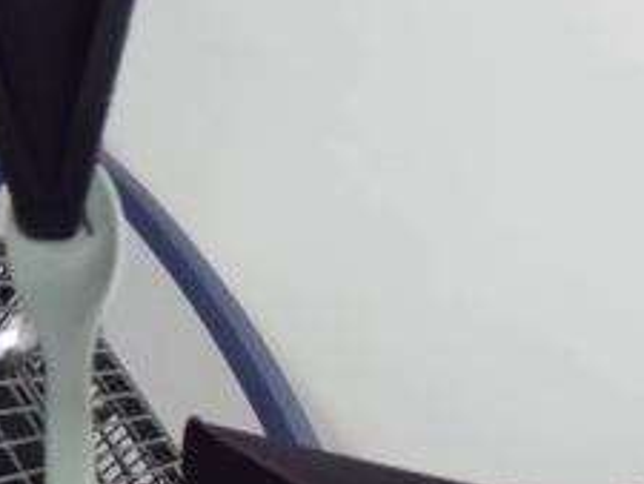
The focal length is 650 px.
point 38,410 distance from point 304,178 (centimeters) = 61.9
point 499,239/point 38,410 farther from lens = point 499,239
point 147,55 vs point 550,216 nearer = point 550,216
point 336,44 ↔ point 550,216 distance (centimeters) = 34.5
true distance point 565,436 to point 147,55 (centimeters) = 77.3
